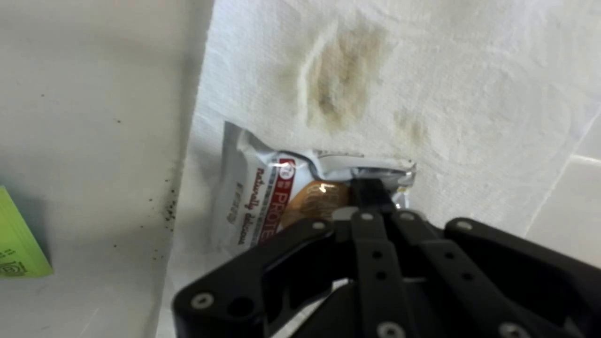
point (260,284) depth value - 94mm.
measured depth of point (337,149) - 161mm.
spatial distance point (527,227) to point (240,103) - 168mm.
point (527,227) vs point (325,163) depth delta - 35mm.
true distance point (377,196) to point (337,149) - 29mm.
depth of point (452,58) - 154mm.
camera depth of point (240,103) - 150mm.
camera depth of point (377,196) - 151mm.
